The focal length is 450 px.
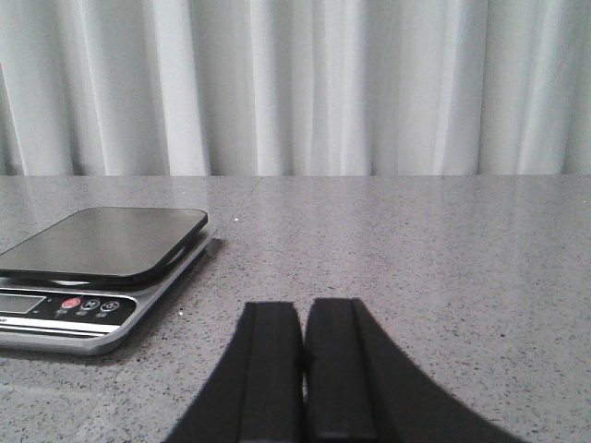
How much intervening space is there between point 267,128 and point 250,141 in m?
0.041

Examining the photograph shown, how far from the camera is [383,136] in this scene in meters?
0.720

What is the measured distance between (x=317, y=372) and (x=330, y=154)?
666 millimetres

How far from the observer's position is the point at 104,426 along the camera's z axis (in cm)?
24.7

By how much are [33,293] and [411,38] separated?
0.578 m

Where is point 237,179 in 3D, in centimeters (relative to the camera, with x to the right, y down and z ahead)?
(-8.7, -4.9, 71.7)

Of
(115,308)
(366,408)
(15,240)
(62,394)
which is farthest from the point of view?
(15,240)

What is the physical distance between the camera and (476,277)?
389 millimetres

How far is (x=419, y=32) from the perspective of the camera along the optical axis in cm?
65.7

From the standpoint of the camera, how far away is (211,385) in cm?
7.7

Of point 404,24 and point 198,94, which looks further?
point 198,94

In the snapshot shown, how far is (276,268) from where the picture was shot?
0.417m

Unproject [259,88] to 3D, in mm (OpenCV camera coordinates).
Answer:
(-51, -191, 709)

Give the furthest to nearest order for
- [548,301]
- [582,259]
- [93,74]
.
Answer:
[93,74] > [582,259] > [548,301]

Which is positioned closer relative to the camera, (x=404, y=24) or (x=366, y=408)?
(x=366, y=408)

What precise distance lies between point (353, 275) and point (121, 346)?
0.636 ft

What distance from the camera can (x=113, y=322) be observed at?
0.994 feet

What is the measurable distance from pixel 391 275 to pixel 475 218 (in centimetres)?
17.7

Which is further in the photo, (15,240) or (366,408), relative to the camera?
(15,240)

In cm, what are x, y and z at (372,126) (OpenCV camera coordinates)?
(12.5, -13.2, 71.3)

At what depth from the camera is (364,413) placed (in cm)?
7.3

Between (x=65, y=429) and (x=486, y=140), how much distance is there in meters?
0.654

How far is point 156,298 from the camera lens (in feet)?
1.096
